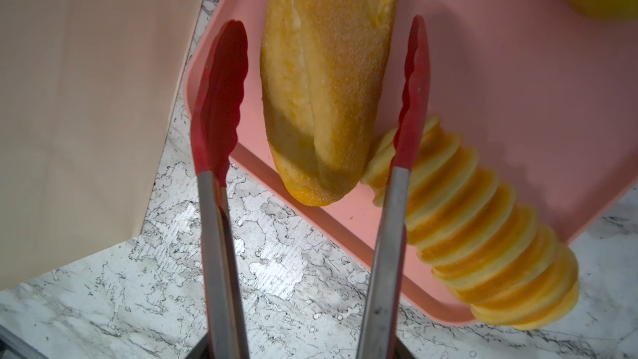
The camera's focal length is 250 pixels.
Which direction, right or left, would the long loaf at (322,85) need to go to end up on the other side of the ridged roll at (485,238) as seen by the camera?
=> Right
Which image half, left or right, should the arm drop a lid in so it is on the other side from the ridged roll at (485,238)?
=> Left
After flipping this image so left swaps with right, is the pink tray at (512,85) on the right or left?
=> Left
